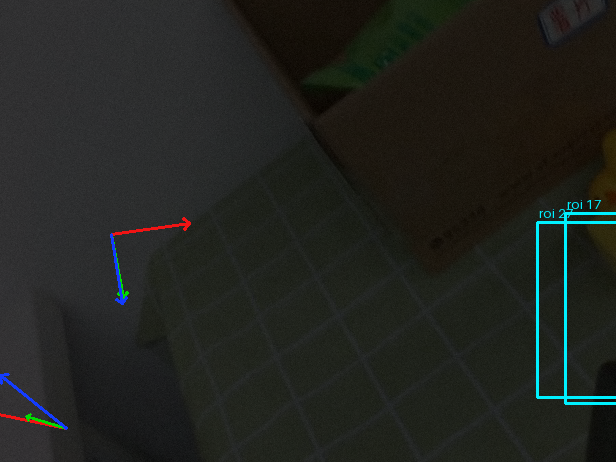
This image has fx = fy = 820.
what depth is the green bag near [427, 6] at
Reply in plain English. That's 495 mm.
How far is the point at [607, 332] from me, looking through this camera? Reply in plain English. I'd say 442 mm.
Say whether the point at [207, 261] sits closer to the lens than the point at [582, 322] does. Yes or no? No
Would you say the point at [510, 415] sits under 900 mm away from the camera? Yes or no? Yes
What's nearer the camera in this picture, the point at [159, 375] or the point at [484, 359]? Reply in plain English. The closer one is the point at [484, 359].
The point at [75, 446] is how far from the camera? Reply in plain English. 591 mm from the camera.
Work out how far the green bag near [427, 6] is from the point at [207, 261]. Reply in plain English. They're about 270 mm apart.
